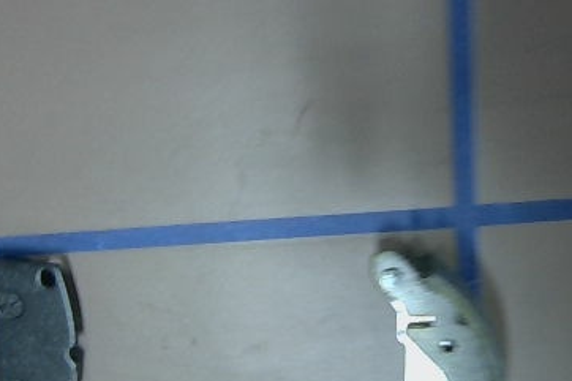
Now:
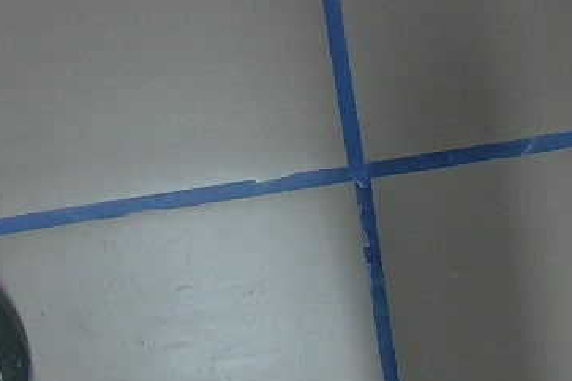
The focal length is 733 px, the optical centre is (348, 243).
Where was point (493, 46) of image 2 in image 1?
out of view
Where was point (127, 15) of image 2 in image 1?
out of view
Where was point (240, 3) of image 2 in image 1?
out of view
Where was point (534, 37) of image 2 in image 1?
out of view
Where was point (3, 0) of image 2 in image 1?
out of view
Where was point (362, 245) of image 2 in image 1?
out of view
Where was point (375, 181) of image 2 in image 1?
out of view
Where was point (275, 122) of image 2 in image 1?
out of view
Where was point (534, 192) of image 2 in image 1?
out of view
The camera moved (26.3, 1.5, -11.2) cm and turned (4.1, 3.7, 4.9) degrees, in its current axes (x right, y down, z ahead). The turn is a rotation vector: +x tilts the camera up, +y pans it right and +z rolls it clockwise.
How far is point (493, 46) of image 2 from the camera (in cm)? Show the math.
Same point in image 1: out of view, so can't triangulate
Estimated depth ≈ 43.0 cm
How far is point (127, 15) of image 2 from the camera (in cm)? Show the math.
Same point in image 1: out of view, so can't triangulate
Estimated depth ≈ 42.1 cm
